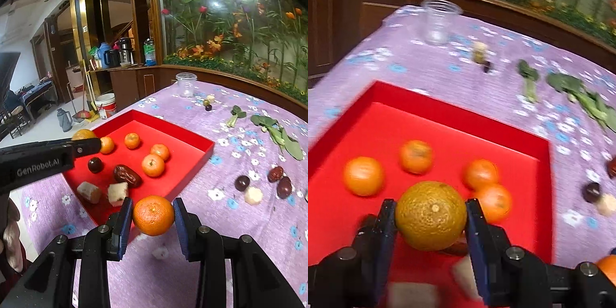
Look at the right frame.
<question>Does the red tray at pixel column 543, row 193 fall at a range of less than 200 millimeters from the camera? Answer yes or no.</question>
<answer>no</answer>
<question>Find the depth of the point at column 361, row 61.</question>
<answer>It's about 348 millimeters away.</answer>
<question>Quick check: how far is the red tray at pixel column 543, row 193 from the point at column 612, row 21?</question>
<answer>Roughly 1568 millimeters in a straight line.</answer>
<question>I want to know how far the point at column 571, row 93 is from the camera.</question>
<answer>Its depth is about 484 millimeters.</answer>
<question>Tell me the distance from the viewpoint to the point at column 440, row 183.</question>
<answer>114 millimeters or so.</answer>
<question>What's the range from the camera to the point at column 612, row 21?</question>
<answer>The depth is 1208 millimeters.</answer>
